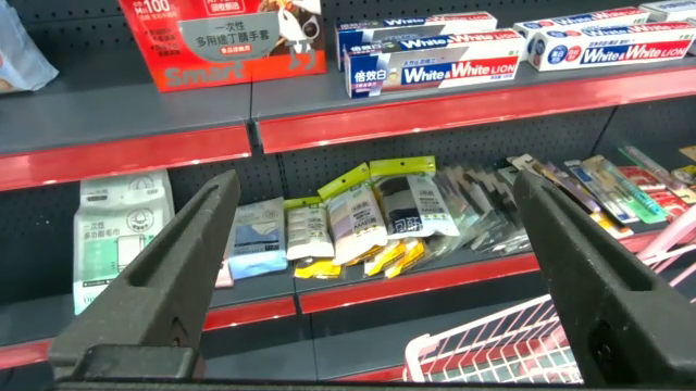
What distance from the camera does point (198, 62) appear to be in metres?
0.485

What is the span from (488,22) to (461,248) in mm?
450

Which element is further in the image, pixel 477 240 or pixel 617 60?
pixel 477 240

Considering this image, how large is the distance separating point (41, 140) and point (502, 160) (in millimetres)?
937

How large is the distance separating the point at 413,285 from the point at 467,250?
13.8 centimetres

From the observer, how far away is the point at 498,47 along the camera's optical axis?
448 mm

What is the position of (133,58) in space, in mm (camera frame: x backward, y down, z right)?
(-600, -229, -344)

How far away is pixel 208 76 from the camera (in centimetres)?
50.0

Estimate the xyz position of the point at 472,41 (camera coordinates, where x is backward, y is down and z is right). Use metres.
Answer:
(-0.441, -0.190, 0.161)

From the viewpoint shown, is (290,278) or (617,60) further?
(290,278)

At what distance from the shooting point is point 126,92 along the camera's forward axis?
20.19 inches

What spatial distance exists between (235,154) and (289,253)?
353 millimetres

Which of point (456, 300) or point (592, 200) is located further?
point (456, 300)

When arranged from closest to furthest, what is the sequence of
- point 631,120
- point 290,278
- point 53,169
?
point 53,169
point 290,278
point 631,120

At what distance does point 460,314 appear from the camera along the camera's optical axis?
1.082 meters

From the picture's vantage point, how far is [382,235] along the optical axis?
28.55 inches

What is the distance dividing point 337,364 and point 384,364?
0.426 ft

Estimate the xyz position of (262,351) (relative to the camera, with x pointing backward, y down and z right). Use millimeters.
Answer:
(-1039, 445, -226)

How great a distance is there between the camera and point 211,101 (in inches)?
18.96

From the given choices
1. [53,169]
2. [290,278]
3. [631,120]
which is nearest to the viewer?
[53,169]

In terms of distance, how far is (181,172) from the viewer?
0.806 meters

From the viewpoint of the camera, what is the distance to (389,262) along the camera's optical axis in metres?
0.733

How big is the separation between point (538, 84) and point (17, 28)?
2.304 ft
